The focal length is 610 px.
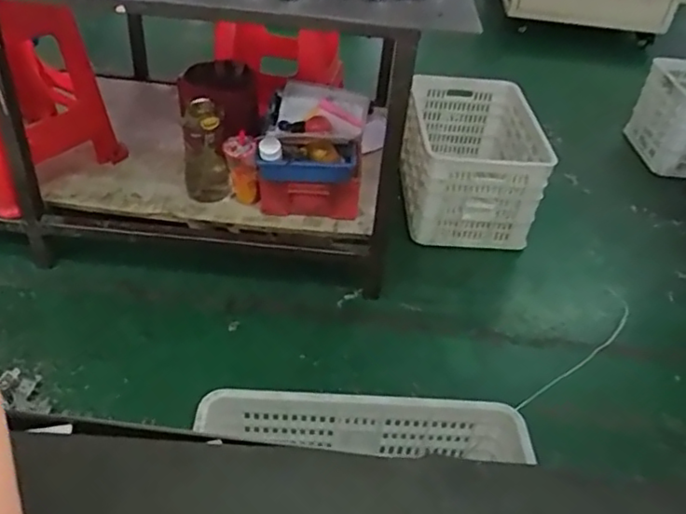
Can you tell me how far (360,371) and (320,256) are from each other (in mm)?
315

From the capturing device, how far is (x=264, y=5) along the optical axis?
1149 millimetres

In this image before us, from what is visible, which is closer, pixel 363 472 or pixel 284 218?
pixel 363 472

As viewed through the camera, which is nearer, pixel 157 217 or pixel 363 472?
pixel 363 472

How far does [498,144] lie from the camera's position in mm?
1997

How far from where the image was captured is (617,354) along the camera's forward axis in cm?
151.8

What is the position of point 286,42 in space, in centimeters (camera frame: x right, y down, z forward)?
(-15.7, -59.7, 168.5)

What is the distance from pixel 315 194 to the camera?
4.793ft

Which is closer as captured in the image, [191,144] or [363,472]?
[363,472]

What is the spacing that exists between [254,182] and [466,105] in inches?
31.68

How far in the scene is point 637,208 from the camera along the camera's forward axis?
2.019 meters

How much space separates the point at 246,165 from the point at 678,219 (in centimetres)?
138.2

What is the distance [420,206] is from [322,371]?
549 millimetres

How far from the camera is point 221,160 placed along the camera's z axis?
1.544 metres

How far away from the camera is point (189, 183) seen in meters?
1.594

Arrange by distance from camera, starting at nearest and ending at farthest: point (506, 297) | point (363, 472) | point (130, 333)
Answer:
point (363, 472)
point (130, 333)
point (506, 297)

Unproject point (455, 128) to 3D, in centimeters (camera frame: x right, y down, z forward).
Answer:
(36.4, -41.9, 197.5)

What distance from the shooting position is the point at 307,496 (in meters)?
0.451

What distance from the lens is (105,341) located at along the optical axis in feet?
4.626

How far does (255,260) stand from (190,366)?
12.58 inches

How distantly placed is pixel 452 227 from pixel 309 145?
52.4 centimetres

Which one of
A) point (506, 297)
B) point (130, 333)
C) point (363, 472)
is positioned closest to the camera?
point (363, 472)

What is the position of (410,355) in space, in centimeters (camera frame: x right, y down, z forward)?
(15.7, 22.8, 141.3)
